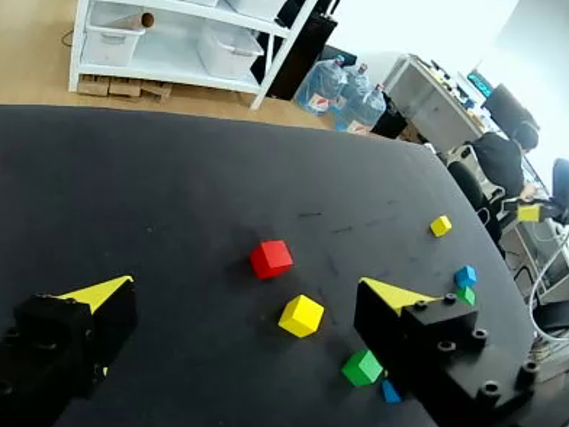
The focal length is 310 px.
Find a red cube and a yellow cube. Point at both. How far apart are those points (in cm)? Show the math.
Red cube: pixel (270, 259), depth ≈ 29.8 cm
Yellow cube: pixel (304, 312), depth ≈ 26.9 cm
Offset across the image ≈ 5.7 cm
Depth offset = 29.8 - 26.9 = 2.9 cm
Distance = √(offset across the image² + depth offset²) = √(5.7² + 2.9²) = 6.4 cm
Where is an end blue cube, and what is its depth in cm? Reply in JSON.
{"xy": [465, 279], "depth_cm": 42.9}
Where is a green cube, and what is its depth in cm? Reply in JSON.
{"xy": [362, 368], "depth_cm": 24.5}
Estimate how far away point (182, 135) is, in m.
0.406
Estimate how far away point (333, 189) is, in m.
0.468
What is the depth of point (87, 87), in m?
1.337
